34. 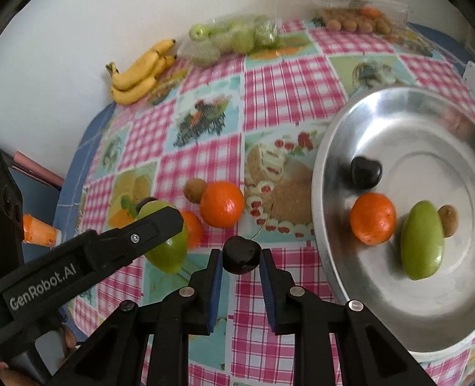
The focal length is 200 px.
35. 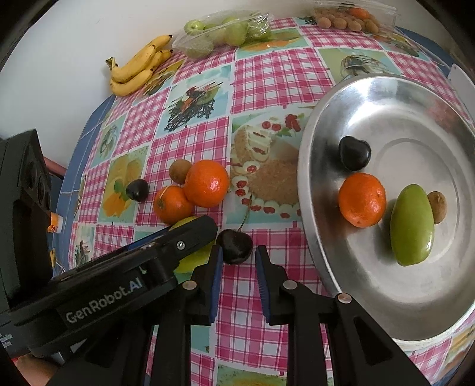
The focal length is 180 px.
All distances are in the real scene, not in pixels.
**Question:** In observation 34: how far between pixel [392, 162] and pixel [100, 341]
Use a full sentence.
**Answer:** Pixel [392, 162] and pixel [100, 341] sit about 225 mm from each other.

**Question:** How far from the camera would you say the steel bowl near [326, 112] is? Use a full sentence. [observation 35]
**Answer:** Looking through the camera, the steel bowl near [326, 112] is about 116 mm away.

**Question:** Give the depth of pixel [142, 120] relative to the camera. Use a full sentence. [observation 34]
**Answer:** The estimated depth of pixel [142, 120] from the camera is 336 mm.

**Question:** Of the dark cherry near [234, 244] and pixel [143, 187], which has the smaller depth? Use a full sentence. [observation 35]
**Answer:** Of pixel [143, 187] and the dark cherry near [234, 244], the one nearer the lens is the dark cherry near [234, 244].

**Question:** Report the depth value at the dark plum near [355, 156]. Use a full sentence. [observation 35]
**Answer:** The estimated depth of the dark plum near [355, 156] from the camera is 111 mm.

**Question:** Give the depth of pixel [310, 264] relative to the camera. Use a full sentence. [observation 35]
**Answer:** Seen from the camera, pixel [310, 264] lies at a depth of 122 mm.

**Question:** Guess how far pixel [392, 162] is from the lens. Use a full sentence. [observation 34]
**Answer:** Judging by eye, pixel [392, 162] is 133 mm from the camera.

